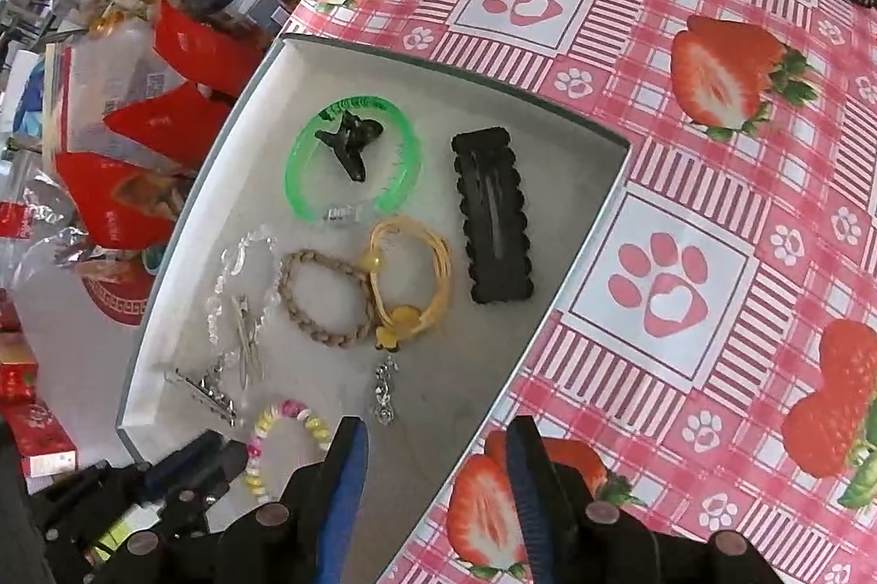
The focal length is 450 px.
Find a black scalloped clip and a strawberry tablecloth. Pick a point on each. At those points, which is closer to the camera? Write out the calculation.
Black scalloped clip: pixel (494, 216), depth ≈ 19.5 cm
Strawberry tablecloth: pixel (736, 296), depth ≈ 16.4 cm
Compare the depths: 16.4 < 19.5
Answer: strawberry tablecloth
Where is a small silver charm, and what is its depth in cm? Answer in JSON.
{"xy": [385, 394], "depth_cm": 21.3}
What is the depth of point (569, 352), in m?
0.191
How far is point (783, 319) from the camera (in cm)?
15.5
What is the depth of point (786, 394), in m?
0.152
